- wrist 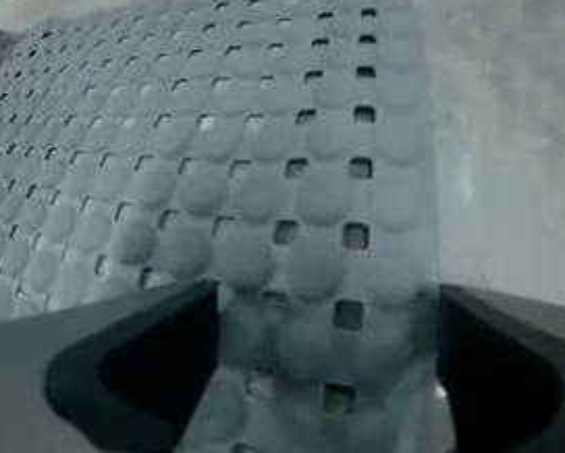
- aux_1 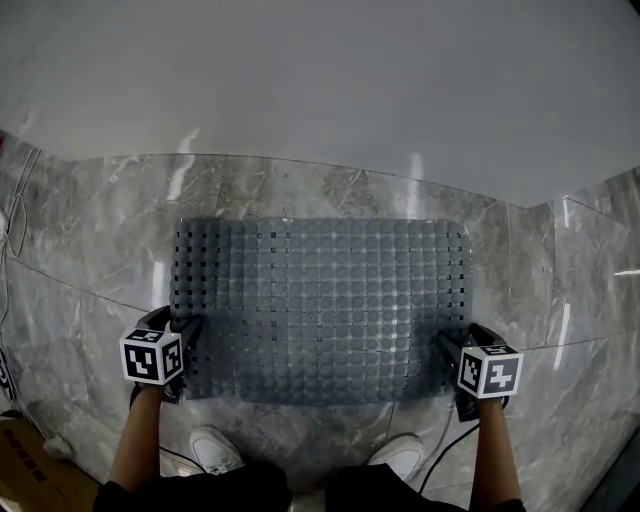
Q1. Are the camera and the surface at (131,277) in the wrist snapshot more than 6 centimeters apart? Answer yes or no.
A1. Yes.

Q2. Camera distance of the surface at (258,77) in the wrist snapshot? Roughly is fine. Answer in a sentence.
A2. The camera depth at the surface at (258,77) in the wrist snapshot is 11 centimeters.

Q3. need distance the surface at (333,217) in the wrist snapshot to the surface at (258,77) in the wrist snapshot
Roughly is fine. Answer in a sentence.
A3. A straight line from the surface at (333,217) in the wrist snapshot to the surface at (258,77) in the wrist snapshot would be 6 centimeters long.

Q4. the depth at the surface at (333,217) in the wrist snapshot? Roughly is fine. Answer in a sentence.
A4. The estimated depth of the surface at (333,217) in the wrist snapshot from the camera is 10 centimeters.

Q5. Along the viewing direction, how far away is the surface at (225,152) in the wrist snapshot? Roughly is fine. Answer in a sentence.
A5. The range from the camera to the surface at (225,152) in the wrist snapshot is 11 centimeters.

